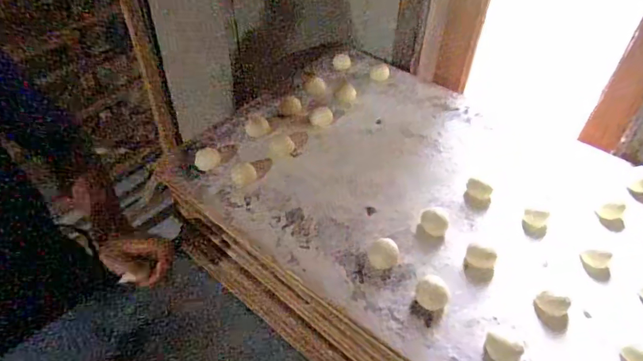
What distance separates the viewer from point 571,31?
0.70 m

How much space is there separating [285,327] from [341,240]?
0.17m

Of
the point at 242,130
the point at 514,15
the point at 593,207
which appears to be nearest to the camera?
the point at 593,207

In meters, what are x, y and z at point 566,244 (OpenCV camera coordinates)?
(0.284, 0.074, 0.519)

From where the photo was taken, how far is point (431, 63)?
2.639 ft

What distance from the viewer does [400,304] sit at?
1.522 feet

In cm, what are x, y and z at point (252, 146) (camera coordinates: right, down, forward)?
(-9.7, -4.8, 62.8)

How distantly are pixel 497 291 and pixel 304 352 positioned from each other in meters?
0.26

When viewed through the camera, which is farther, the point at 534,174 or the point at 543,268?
the point at 534,174

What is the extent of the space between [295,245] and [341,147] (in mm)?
178

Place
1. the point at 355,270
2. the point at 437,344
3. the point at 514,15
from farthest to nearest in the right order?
the point at 514,15, the point at 355,270, the point at 437,344

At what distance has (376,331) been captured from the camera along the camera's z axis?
44.9 centimetres

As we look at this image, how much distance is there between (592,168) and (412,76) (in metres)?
0.32

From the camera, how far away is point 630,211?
1.823 ft

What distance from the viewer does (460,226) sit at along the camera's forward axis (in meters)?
0.53

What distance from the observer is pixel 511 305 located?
464mm

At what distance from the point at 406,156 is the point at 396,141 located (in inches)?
1.18

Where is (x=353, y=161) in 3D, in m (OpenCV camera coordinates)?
(0.045, -0.026, 0.614)

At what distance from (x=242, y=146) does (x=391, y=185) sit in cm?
21.3

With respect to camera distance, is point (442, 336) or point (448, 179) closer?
point (442, 336)

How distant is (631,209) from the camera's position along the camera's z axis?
0.56 meters

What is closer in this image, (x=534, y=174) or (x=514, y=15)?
(x=534, y=174)

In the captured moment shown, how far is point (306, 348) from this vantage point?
58.6 cm
